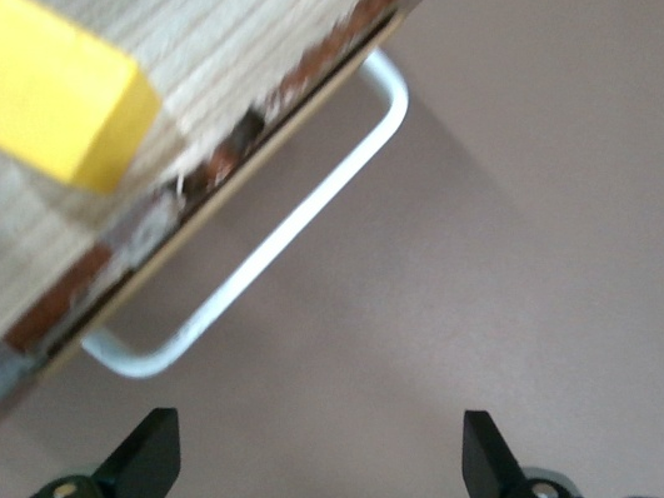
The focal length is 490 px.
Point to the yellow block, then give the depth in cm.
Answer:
(49,104), 16.6 cm

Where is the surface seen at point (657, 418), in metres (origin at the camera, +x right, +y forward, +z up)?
(0.264, 0.378, -0.138)

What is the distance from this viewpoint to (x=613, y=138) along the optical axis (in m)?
0.38

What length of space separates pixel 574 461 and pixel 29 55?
42.3cm

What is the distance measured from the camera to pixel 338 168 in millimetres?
351

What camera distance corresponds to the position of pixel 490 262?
1.195 feet

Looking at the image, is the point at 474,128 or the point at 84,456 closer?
the point at 84,456

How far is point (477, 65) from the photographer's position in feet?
1.21

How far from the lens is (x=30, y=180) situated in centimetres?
21.3

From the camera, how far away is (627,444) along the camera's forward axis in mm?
374

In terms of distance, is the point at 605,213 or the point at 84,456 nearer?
the point at 84,456

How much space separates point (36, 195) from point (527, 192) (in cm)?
32.1

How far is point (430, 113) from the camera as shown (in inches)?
14.26

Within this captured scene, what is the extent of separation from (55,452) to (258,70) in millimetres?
279

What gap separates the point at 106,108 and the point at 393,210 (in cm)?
22.5

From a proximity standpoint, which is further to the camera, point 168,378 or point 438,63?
point 438,63

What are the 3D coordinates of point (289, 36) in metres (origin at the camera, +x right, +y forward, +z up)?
(-0.020, 0.227, 0.099)

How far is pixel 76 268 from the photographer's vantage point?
151 millimetres
